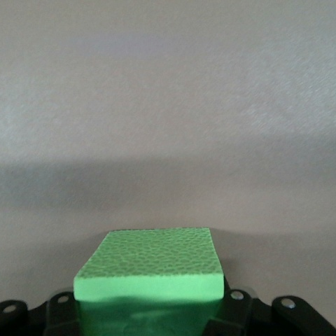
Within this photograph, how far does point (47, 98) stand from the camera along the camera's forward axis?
161mm

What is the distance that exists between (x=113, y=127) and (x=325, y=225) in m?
0.138

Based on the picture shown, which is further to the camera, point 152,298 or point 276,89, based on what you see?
point 276,89

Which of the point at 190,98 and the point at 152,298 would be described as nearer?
the point at 152,298

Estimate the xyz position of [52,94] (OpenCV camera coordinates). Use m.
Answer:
(-0.068, -0.044, 0.161)

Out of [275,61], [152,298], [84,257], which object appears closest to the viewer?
[152,298]

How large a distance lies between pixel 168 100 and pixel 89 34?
0.059 metres

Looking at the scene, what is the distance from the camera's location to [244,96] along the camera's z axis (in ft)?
0.500

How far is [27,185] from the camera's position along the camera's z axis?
16.8 cm

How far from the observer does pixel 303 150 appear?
0.501 feet

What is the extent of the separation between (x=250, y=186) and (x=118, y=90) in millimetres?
95

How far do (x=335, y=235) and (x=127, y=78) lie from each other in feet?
0.499

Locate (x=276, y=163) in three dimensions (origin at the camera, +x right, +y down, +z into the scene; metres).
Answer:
(0.063, -0.003, 0.155)

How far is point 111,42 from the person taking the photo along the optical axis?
6.10 inches

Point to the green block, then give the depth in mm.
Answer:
[150, 274], 105 mm

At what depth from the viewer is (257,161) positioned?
15.6 centimetres

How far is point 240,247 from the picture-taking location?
162 mm

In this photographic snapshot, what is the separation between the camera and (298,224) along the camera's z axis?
15.7 cm
